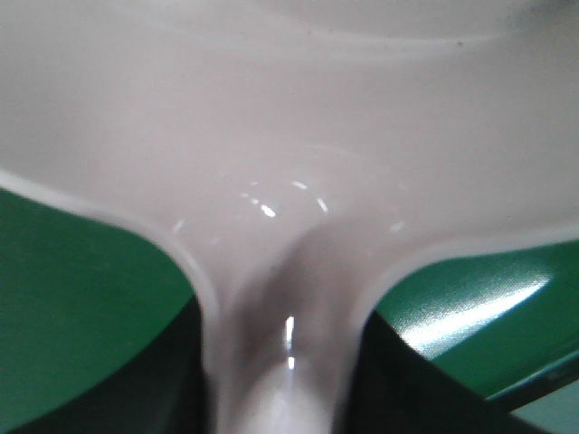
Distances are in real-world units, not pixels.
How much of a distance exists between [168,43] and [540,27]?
0.098 metres

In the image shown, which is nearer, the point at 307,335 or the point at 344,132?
the point at 307,335

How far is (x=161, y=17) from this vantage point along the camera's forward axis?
120 mm

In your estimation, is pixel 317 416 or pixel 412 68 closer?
pixel 317 416

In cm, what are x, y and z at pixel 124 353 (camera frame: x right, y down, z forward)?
(-7.6, 7.7, 22.7)

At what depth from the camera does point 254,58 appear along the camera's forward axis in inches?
4.87

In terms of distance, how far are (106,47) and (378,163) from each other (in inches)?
3.09

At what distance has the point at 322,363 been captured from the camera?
95mm

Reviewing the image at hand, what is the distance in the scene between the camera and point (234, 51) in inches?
4.87

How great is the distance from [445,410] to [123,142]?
0.314ft

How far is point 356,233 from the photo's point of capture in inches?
4.64

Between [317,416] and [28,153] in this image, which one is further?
[28,153]

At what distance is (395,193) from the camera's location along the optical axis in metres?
0.121

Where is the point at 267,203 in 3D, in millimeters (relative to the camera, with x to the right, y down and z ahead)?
(-2, 2, 120)

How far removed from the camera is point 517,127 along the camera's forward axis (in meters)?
0.121

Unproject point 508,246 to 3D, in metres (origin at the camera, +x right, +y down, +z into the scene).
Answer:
(0.082, 0.017, 0.160)

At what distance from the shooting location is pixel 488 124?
0.122 m

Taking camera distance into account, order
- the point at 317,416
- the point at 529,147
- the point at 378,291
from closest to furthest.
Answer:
the point at 317,416 → the point at 529,147 → the point at 378,291

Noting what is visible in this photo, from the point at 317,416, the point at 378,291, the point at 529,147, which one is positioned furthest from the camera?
the point at 378,291

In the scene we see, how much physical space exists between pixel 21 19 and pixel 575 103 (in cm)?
14.4

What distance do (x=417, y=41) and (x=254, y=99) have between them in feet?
0.152

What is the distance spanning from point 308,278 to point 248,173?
0.033m

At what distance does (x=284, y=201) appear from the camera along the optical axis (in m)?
0.120
